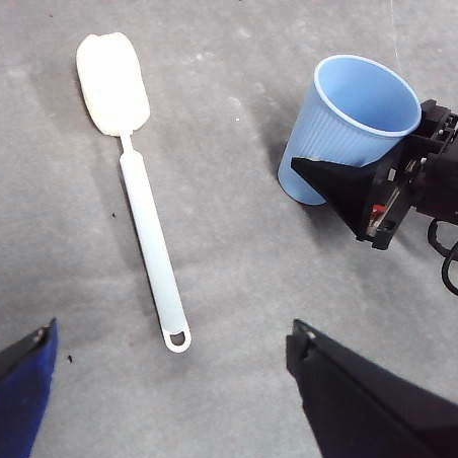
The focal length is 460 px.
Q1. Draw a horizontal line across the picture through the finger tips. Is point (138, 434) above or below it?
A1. below

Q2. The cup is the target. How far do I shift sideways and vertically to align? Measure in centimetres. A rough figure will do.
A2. right 15 centimetres, up 4 centimetres

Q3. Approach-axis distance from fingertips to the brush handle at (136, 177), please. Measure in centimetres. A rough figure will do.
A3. approx. 25 centimetres

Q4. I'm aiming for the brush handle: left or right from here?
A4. left

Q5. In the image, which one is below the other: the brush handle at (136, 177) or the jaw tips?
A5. the jaw tips

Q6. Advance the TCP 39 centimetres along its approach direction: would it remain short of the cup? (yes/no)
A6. no

